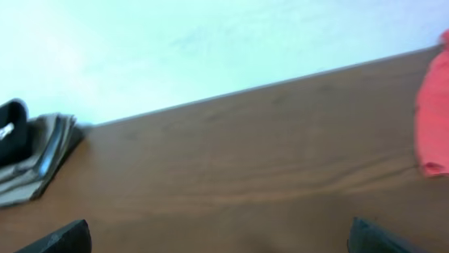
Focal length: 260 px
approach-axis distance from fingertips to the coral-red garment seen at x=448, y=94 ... 276 mm
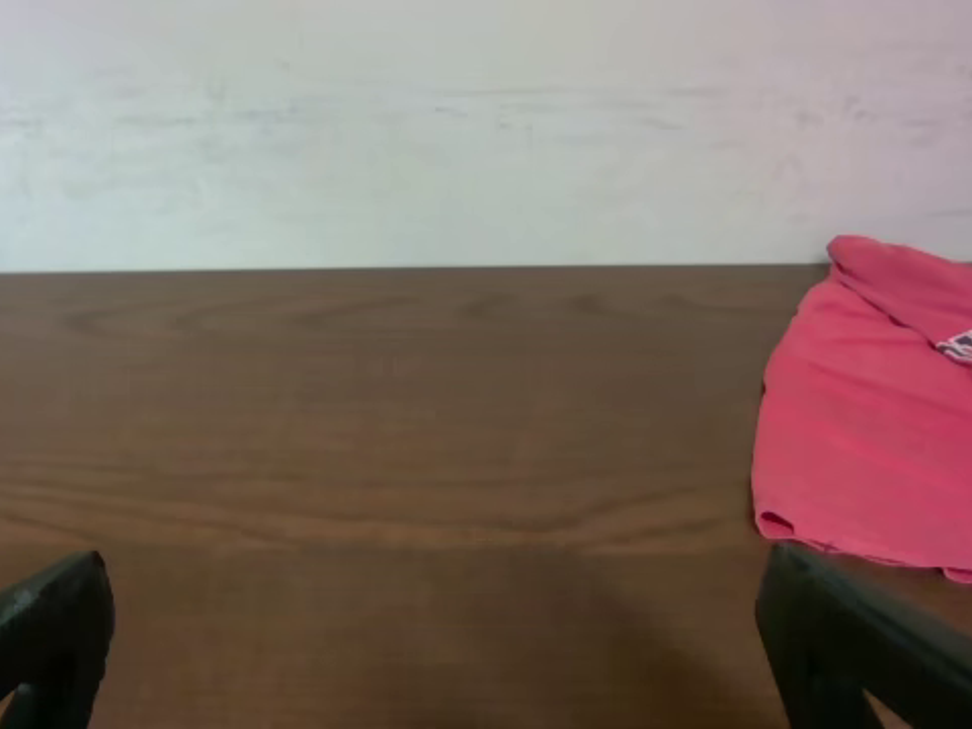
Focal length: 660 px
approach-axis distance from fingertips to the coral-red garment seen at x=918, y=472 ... 213 mm
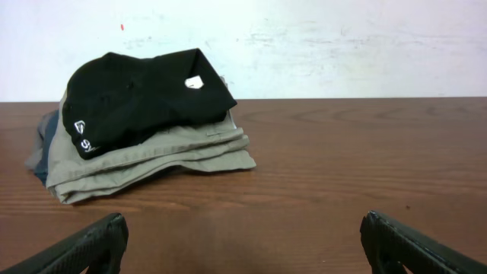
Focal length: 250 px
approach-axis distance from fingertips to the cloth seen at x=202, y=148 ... 243 mm
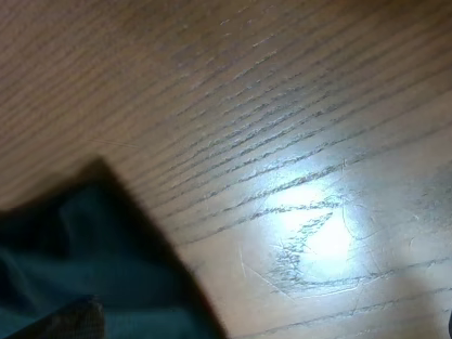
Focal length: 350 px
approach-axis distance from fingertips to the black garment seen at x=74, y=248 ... 95 mm
